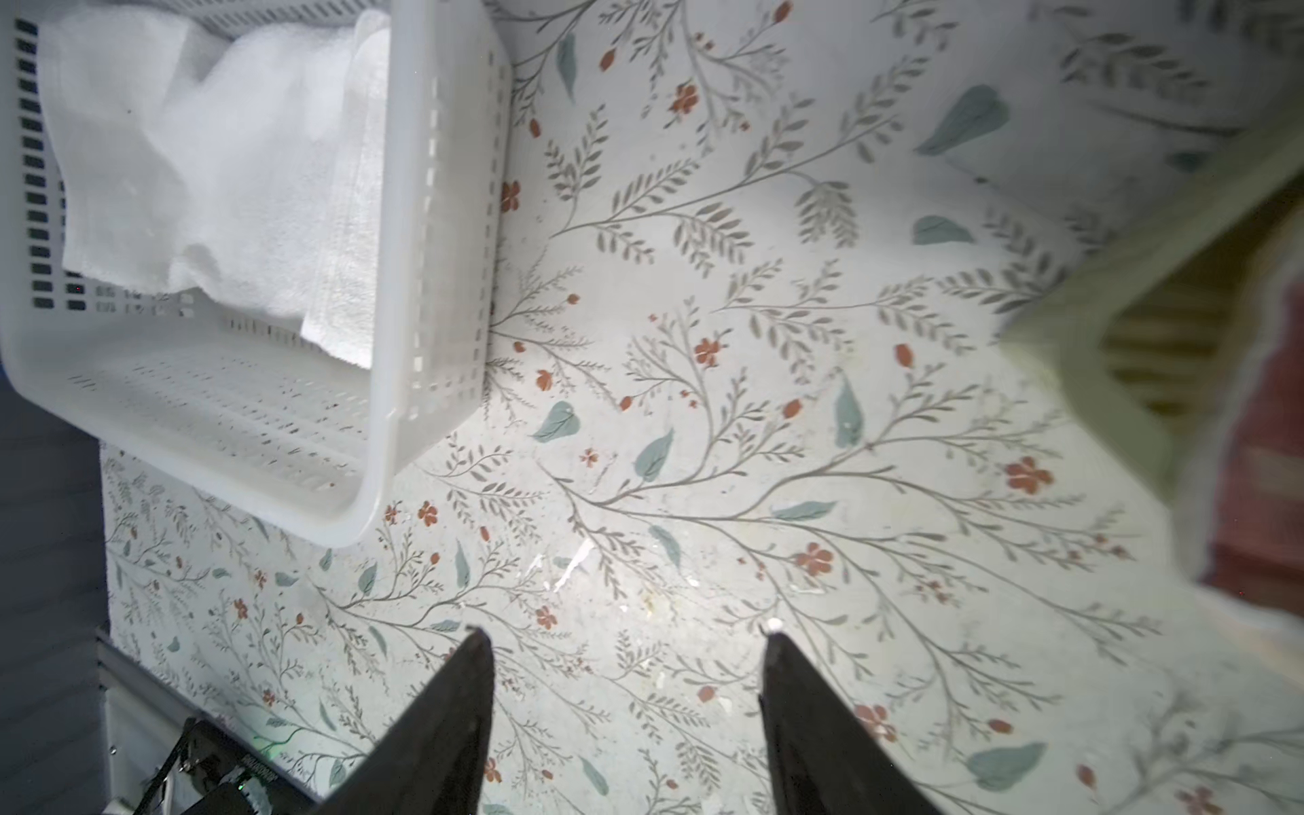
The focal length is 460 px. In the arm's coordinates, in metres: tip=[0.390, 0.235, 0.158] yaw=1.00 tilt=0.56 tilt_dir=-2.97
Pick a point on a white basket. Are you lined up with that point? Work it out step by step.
White basket: at (437, 211)
Spot straight below the gripper: (738, 486)
Error right in the image ≈ -0.109 m
Error up in the image ≈ 0.116 m
Image right, in the arm's axes = (cos(yaw), sin(yaw)) = (cos(1.00), sin(1.00)) = (0.540, 0.841)
Image up, in the arm's axes = (-sin(yaw), cos(yaw)) = (-0.841, 0.540)
Move = error right × image right + error up × image up = -0.109 × (0.540, 0.841) + 0.116 × (-0.841, 0.540) = (-0.156, -0.029) m
Target = tip + move = (0.390, 0.235) + (-0.156, -0.029) = (0.234, 0.206) m
Distance to move = √((-0.156)² + (-0.029)²) = 0.159 m
Lined up (within 0.02 m)? 0.159 ≥ 0.02, so no
